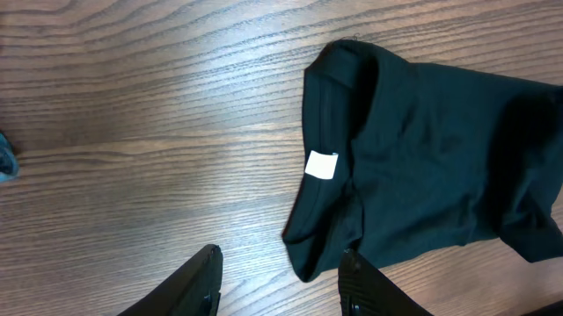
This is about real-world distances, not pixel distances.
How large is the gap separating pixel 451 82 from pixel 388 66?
0.317 ft

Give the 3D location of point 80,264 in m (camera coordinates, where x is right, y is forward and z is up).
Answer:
(-0.178, 0.249, -0.094)

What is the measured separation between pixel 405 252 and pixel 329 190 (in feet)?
0.451

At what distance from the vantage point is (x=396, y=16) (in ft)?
0.916

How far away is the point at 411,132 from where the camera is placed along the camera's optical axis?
310 millimetres

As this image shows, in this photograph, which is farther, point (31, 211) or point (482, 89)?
point (482, 89)

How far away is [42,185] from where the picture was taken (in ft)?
0.739

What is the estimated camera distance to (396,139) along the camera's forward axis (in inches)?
12.12

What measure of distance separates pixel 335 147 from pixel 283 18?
0.130m

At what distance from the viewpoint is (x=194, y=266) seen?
75mm

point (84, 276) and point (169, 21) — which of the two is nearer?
point (169, 21)

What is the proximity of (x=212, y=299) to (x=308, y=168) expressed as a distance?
0.210 metres

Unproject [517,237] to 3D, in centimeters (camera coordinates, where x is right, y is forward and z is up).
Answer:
(29.4, 35.4, -9.9)

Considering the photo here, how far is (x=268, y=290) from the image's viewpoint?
0.316 m

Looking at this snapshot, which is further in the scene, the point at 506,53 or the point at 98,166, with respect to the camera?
the point at 506,53

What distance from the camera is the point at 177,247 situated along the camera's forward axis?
0.892 ft

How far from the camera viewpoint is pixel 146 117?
0.772ft

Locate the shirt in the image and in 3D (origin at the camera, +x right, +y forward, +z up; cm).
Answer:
(422, 158), at (16.0, 32.6, 0.0)
